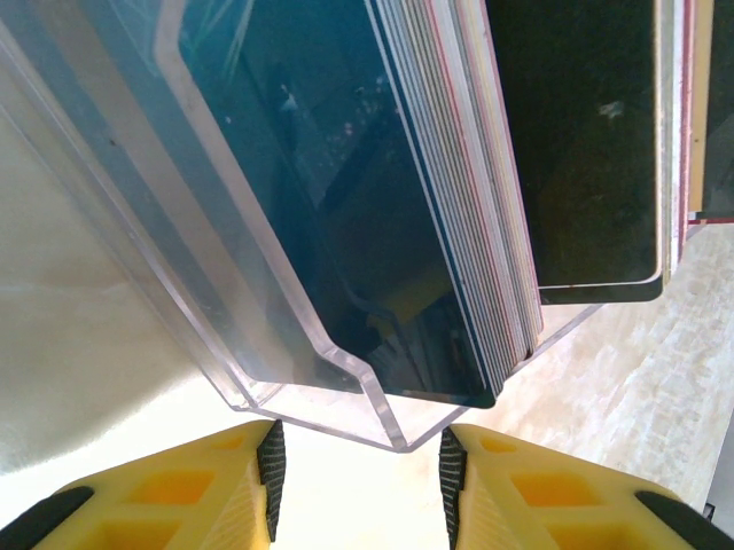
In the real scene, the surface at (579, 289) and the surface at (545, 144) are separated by 1.2 inches, point to point.
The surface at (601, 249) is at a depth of 3.0 inches.
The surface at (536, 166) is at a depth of 2.8 inches.
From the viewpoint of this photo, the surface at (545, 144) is 2.7 inches away.
